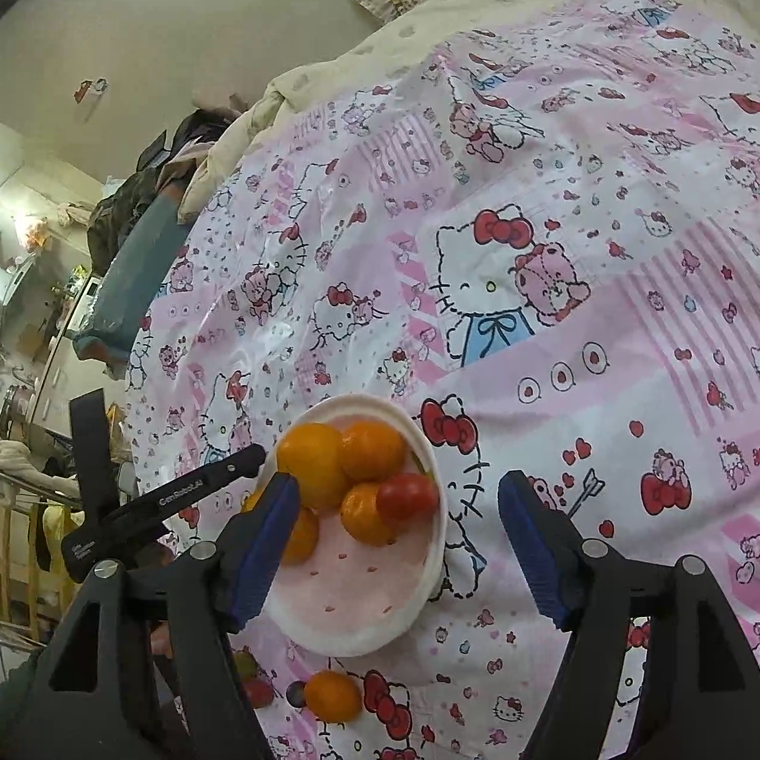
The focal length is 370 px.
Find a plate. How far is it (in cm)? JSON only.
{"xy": [355, 596], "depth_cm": 23.3}
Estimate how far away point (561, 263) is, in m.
0.209
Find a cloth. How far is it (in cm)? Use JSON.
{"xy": [595, 238], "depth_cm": 19.0}
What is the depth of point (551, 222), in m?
0.227
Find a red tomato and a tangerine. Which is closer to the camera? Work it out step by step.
Red tomato: pixel (408, 494), depth ≈ 19.5 cm
Tangerine: pixel (306, 451), depth ≈ 24.9 cm
Comparison: 19.5 < 24.9
Closer to the camera: red tomato
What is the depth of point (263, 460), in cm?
27.7
